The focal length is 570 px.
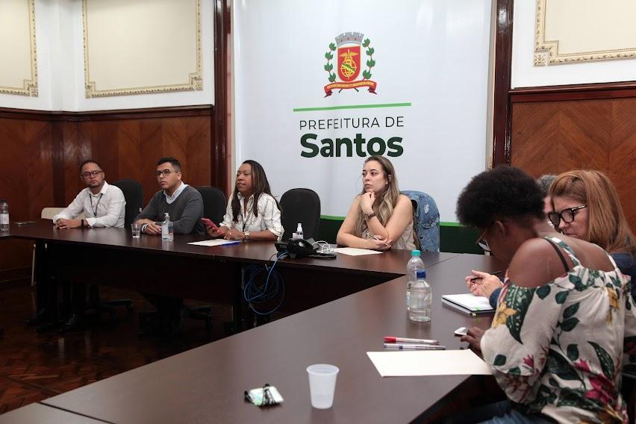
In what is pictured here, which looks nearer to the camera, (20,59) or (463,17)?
(463,17)

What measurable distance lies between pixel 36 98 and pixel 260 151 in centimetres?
272

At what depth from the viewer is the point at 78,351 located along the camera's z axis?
3.88 meters

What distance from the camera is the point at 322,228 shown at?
527 centimetres

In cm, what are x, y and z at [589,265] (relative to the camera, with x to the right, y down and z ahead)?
(62, 12, 131)

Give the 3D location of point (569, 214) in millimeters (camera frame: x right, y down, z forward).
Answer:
(827, 9, 1879)

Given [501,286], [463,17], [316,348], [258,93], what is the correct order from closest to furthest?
1. [316,348]
2. [501,286]
3. [463,17]
4. [258,93]

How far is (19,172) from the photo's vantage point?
20.2 ft

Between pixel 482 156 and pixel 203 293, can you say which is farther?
pixel 482 156

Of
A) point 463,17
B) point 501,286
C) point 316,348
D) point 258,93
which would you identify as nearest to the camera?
point 316,348

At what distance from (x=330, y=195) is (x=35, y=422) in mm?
4213

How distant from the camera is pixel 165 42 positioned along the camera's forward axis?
603 cm

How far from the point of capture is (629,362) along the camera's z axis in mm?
1499

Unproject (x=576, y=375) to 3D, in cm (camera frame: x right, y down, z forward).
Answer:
(57, 36, 125)

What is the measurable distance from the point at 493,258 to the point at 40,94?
17.5 feet

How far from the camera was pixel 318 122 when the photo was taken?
17.2 ft

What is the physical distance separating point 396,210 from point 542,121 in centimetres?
167

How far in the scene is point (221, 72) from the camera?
5688 millimetres

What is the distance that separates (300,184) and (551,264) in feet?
13.8

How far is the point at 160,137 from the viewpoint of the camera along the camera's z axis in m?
6.15

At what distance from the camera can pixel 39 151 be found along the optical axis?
6371 mm

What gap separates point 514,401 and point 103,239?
332cm

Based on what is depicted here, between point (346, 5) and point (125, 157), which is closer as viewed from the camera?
point (346, 5)
